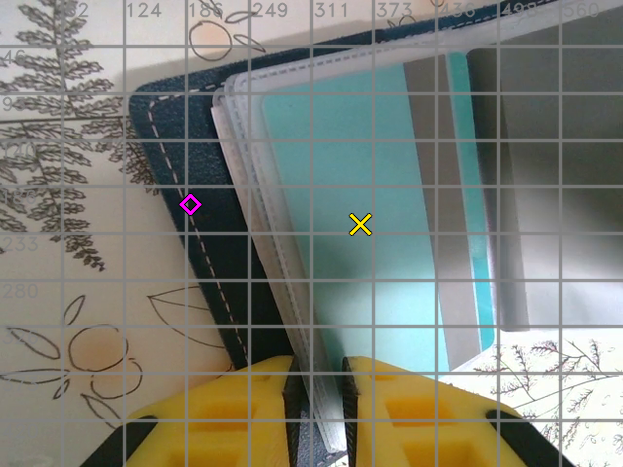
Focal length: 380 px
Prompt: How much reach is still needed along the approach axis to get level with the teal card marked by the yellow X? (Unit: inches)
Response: roughly 0.4in

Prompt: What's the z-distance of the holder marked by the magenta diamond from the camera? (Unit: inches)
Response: roughly 3.0in

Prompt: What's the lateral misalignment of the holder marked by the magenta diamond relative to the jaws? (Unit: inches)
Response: 1.1in left

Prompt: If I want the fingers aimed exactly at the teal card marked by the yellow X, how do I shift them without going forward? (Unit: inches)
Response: 0.3in right and 1.4in up

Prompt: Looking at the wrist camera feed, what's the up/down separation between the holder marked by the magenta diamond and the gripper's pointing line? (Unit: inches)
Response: 1.7in up

